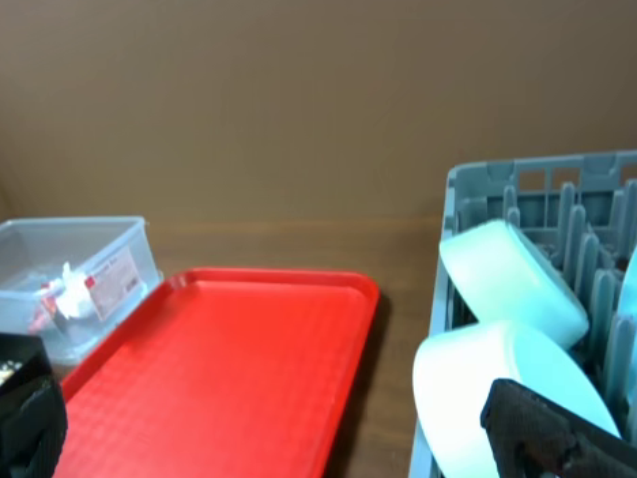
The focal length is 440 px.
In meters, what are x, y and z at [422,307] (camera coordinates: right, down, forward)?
(0.108, 0.072, 0.479)

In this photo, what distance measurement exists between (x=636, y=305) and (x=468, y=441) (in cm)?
20.0

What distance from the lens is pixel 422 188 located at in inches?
25.26

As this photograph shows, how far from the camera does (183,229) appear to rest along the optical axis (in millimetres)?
776

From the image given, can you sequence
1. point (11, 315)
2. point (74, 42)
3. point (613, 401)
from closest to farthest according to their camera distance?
point (613, 401)
point (11, 315)
point (74, 42)

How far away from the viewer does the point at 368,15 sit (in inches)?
21.66

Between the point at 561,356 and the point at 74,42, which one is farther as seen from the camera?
the point at 74,42

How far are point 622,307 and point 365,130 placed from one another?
386 mm

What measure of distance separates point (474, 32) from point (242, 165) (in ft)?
1.226

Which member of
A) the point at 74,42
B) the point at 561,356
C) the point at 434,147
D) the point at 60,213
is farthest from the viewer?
the point at 60,213

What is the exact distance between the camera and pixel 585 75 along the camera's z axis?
519 mm

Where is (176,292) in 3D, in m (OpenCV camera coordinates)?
(-0.195, 0.073, 0.588)

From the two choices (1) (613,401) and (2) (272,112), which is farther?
(2) (272,112)

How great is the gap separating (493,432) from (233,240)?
24.92 inches

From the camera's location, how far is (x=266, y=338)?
0.474 metres

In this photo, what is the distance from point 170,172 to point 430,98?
1.469 ft

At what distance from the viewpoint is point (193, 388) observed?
421 mm

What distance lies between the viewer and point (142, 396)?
1.386 ft

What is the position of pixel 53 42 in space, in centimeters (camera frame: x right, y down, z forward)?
(-44.7, -33.2, 69.9)

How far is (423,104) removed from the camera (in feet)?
1.915

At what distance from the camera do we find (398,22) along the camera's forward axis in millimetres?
545

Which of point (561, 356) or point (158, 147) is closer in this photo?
point (561, 356)

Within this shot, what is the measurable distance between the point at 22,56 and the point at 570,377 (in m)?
0.911
